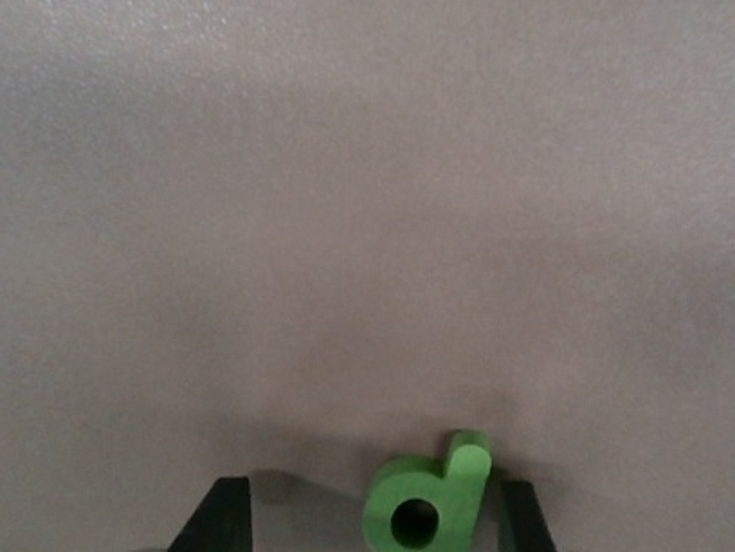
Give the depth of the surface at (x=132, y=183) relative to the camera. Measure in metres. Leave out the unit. 0.152
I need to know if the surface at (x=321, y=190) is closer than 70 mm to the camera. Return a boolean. False
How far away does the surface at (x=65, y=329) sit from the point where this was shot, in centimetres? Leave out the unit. 16.1
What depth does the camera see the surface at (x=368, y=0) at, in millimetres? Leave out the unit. 138
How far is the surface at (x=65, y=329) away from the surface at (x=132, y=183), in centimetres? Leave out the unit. 3.7
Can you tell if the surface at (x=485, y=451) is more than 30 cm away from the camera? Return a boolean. False
